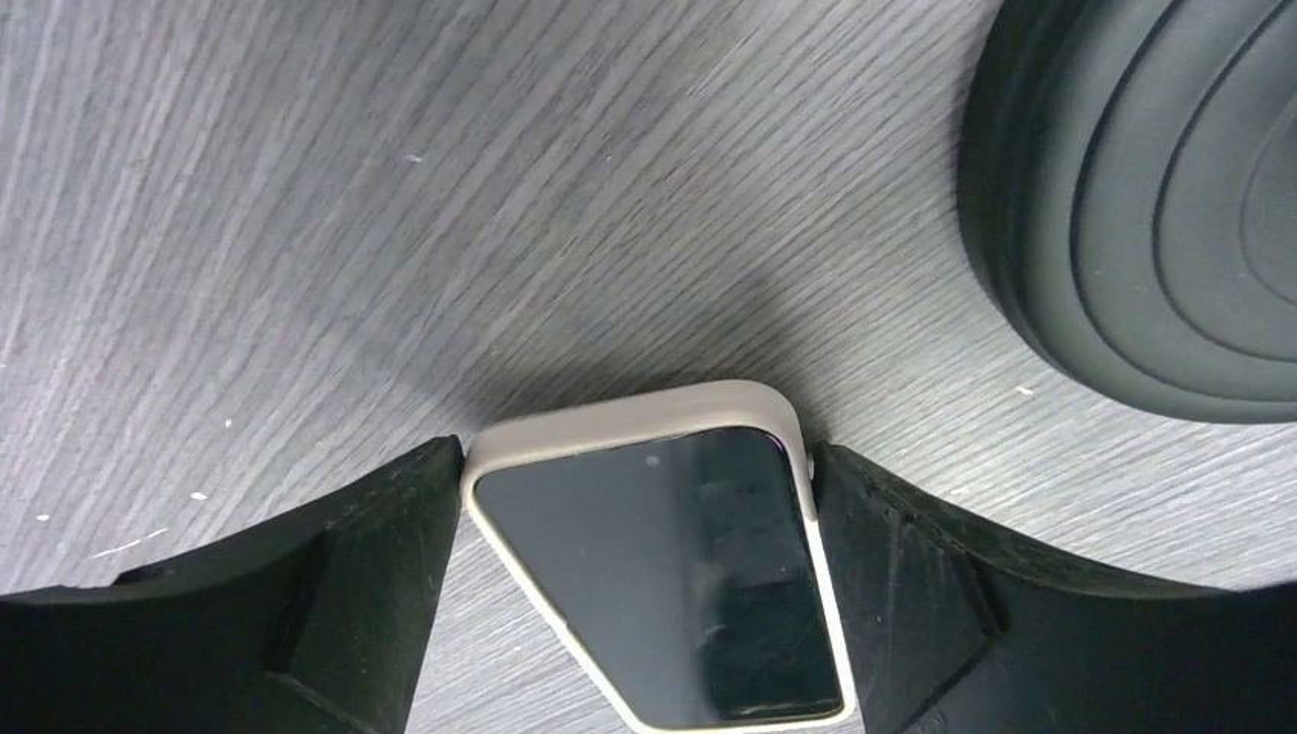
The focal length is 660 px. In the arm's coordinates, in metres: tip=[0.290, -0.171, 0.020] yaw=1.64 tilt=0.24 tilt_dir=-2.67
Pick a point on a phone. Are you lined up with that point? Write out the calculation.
Phone: pixel (641, 503)
Going straight down, the gripper lands at: (634, 450)
Error right in the picture ≈ 0.003 m
Error up in the picture ≈ -0.001 m
Picture right, in the arm's axes = (cos(yaw), sin(yaw)) = (cos(1.64), sin(1.64)) = (-0.069, 0.998)
Picture up, in the arm's axes = (-sin(yaw), cos(yaw)) = (-0.998, -0.069)
Move = error right * picture right + error up * picture up = 0.003 * (-0.069, 0.998) + (-0.001) * (-0.998, -0.069) = (0.001, 0.003) m
New position = tip + move = (0.290, -0.171) + (0.001, 0.003) = (0.291, -0.168) m
Distance to move = sqrt(0.001^2 + 0.003^2) = 0.003 m
Lined up (within 0.02 m)? 0.003 < 0.02, so yes
